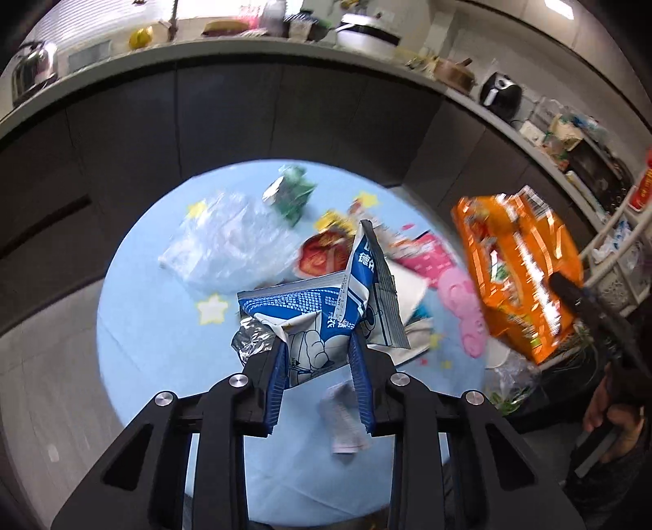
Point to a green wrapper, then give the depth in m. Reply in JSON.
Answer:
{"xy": [291, 192], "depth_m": 0.345}

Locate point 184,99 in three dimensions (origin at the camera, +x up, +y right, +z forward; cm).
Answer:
(49.8, -38.5, 50.6)

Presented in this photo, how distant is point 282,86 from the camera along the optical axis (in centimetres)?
64.9

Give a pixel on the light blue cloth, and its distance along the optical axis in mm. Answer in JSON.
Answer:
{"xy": [143, 326], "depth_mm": 223}

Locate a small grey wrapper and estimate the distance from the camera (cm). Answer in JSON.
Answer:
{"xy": [344, 416], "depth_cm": 19.1}

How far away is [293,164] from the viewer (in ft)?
1.516

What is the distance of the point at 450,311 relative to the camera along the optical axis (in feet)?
1.088

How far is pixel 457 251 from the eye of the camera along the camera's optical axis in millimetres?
1360

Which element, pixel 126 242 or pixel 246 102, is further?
pixel 246 102

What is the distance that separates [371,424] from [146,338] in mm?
256

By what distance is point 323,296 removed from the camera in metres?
0.127

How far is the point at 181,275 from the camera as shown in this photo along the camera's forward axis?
0.273 meters

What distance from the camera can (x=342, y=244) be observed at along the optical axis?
1.017 ft

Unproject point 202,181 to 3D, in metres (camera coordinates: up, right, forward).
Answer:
(0.160, -0.203, 0.378)

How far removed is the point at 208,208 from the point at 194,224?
37 mm

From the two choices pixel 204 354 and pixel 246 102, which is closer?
pixel 204 354

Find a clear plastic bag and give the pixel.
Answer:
[228, 245]

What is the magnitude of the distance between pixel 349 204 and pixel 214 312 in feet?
0.934

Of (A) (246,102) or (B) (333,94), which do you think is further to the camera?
(B) (333,94)

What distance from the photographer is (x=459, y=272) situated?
38.7 cm

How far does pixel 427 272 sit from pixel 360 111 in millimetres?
881
